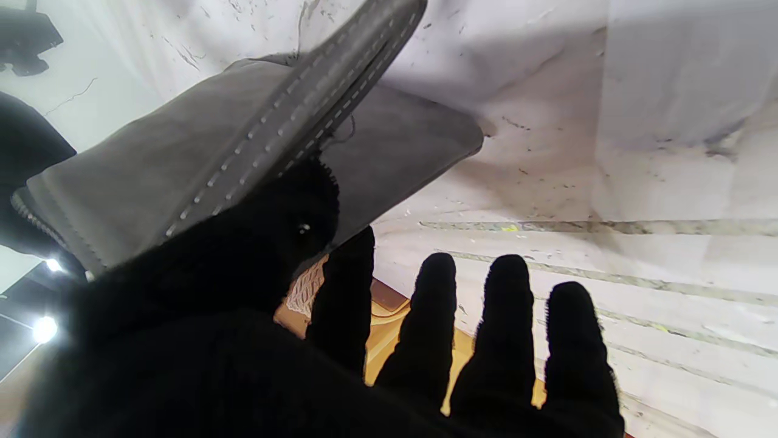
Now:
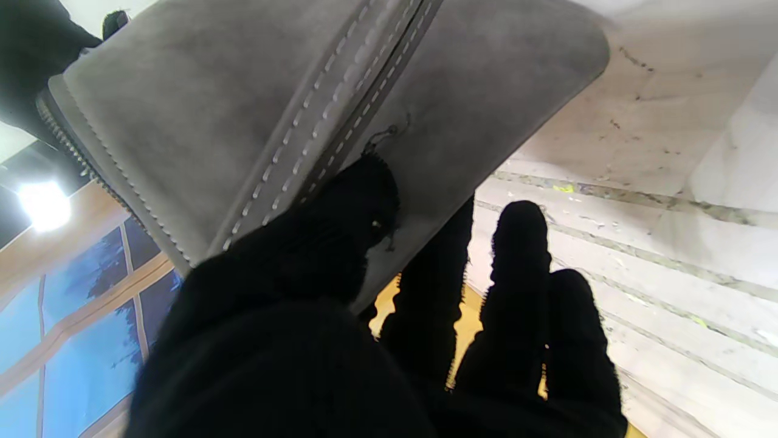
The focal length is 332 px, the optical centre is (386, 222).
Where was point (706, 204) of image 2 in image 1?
[611, 222]
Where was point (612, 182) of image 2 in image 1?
[541, 217]
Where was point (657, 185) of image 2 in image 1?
[572, 214]
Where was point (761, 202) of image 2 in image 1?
[647, 214]
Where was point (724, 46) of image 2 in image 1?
[565, 107]
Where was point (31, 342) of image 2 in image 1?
out of view
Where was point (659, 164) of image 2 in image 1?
[565, 197]
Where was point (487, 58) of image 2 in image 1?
[398, 144]
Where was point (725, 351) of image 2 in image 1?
[694, 353]
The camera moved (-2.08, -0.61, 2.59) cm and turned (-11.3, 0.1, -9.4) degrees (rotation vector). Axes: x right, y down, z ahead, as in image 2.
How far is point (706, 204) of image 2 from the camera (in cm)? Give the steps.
Same point in image 1: (611, 222)
Lens distortion: small
Without the rotation = (611, 222) rotated by (11.3, -0.1, 9.4) degrees = (614, 193)
Shift in x = 614 − 706 = -92 px
Pixels from centre = 614 − 386 = 228 px
Depth = (focal length × move right − pixels from centre × move ahead) / shift = (332 × (-2.08) − 228 × 2.59) / (-92) = (-690.56 − 590.52) / (-92) = -1281.08 / (-92) = 13.9 cm
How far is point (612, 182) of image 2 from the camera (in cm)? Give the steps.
Same point in image 1: (541, 217)
Lens distortion: small
Without the rotation = (541, 217) rotated by (11.3, -0.1, 9.4) degrees = (547, 177)
Shift in x = 547 − 612 = -65 px
Pixels from centre = 547 − 386 = 161 px
Depth = (focal length × move right − pixels from centre × move ahead) / shift = (332 × (-2.08) − 161 × 2.59) / (-65) = (-690.56 − 416.99) / (-65) = -1107.55 / (-65) = 17.0 cm
